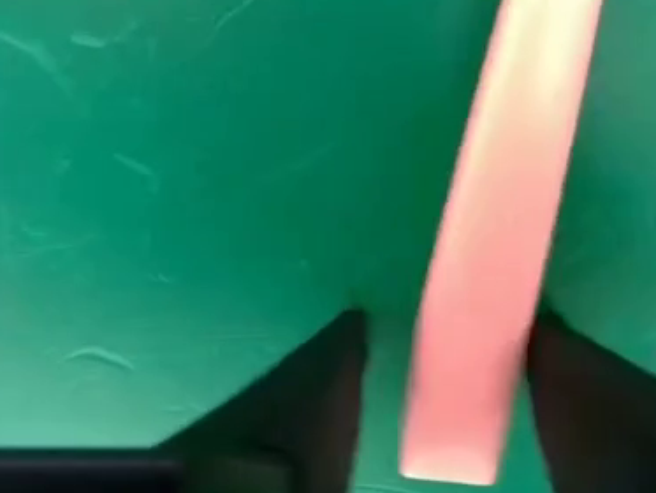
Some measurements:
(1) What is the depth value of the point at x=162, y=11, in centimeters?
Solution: 8.6 cm
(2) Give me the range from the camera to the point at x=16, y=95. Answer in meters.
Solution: 0.093 m
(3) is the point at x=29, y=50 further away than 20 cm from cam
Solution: nope
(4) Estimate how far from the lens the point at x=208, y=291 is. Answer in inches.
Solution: 4.1 in
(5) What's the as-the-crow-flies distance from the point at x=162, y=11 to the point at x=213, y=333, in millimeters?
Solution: 56 mm
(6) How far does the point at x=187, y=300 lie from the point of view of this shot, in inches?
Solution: 4.2 in
